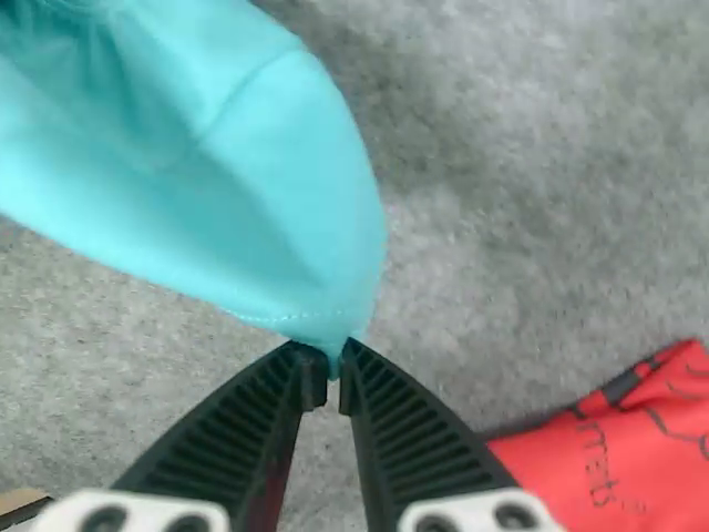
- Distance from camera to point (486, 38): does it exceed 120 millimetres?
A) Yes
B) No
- A
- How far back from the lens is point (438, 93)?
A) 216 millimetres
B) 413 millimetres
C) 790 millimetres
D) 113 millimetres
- A
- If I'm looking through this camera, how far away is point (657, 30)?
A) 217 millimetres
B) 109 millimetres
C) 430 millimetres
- A
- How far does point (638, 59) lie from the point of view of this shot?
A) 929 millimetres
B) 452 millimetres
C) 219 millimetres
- C
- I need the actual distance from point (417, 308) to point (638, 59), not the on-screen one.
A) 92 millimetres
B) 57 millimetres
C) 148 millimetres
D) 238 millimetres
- C
